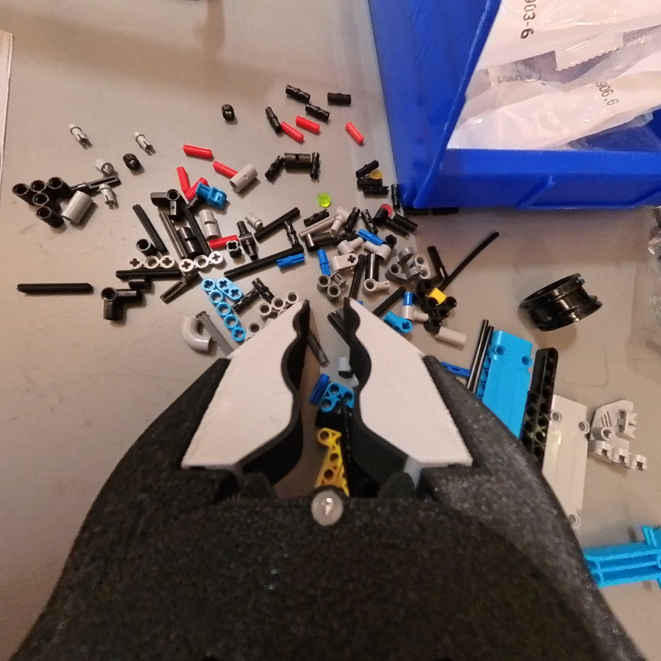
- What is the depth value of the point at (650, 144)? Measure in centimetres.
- Maybe 17.7 cm.
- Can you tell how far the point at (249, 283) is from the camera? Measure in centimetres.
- Estimated at 15.7 cm.
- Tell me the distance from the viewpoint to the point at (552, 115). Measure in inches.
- Estimated at 5.6 in.
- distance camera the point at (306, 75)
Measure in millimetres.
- Around 193 mm.
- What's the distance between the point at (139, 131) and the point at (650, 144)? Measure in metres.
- Looks like 0.320 m.
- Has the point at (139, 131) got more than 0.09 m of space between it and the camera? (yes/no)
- yes
